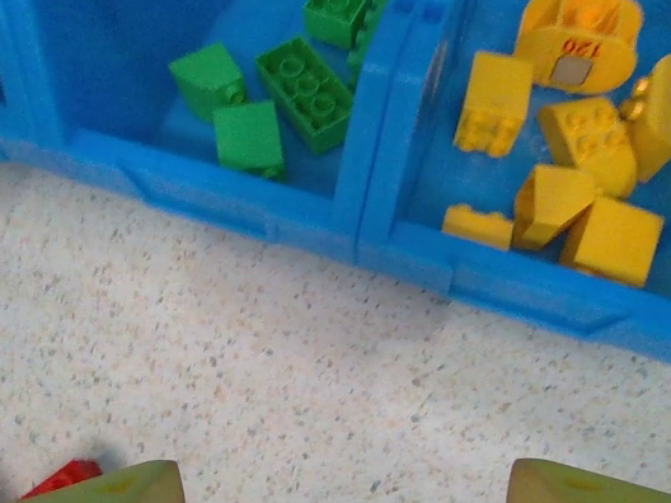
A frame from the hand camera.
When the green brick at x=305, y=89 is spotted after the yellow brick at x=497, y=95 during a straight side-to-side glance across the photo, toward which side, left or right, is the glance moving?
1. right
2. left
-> 2
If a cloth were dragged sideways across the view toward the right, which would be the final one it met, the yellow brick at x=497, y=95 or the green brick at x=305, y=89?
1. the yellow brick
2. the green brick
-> 1
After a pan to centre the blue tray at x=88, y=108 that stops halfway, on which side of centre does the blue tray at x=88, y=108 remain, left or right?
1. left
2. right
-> 1
